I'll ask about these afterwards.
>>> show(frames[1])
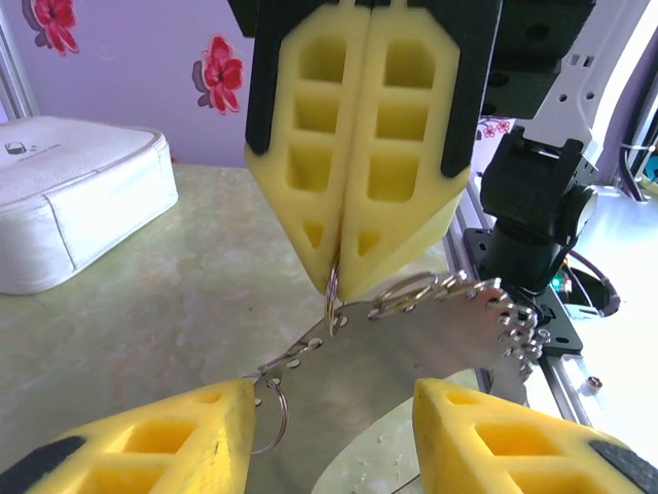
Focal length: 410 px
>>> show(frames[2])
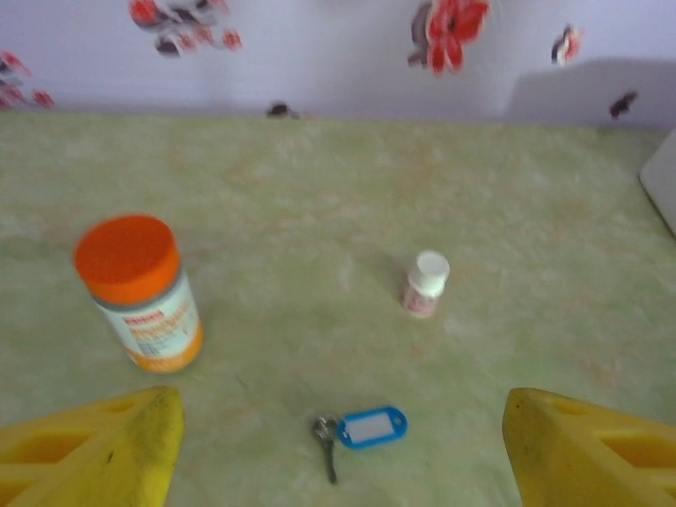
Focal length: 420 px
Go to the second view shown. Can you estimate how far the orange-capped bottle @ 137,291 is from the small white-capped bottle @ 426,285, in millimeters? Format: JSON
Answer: {"value_mm": 198}
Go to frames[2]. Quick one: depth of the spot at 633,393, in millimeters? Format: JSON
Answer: {"value_mm": 315}
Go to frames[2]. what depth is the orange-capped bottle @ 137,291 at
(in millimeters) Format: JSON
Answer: {"value_mm": 217}
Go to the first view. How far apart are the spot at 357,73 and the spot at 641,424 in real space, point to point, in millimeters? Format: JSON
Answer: {"value_mm": 340}
